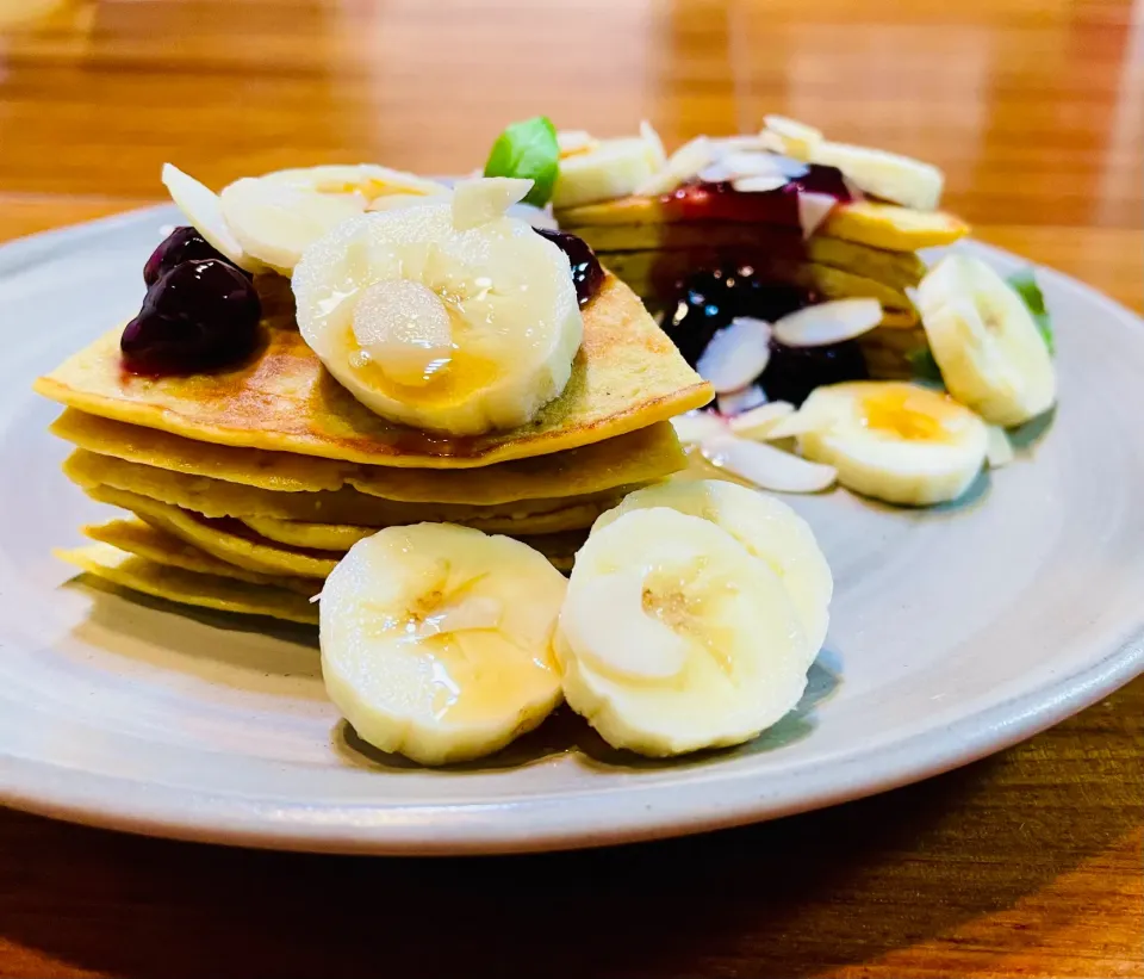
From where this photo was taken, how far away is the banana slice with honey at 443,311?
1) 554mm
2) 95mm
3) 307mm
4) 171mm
4
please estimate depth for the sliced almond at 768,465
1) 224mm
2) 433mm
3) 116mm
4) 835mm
1
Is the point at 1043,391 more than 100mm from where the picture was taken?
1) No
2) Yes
2
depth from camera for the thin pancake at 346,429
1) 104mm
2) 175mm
2
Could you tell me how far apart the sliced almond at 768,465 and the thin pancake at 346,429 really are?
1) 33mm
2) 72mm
2
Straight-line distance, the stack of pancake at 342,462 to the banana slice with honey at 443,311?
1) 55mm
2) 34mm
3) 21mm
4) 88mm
3
